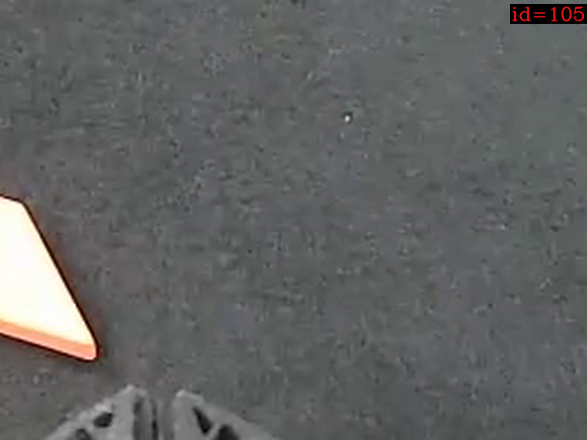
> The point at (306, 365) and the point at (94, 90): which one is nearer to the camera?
The point at (306, 365).
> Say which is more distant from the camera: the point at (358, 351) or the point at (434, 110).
The point at (434, 110).
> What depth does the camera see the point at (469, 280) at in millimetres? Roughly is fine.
215 mm.
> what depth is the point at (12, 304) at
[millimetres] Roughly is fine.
191 mm.
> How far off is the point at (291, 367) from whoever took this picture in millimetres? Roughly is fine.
199 mm.
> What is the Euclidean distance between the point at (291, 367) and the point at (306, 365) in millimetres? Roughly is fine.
3 mm.
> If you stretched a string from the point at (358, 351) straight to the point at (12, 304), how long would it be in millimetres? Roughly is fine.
69 mm.
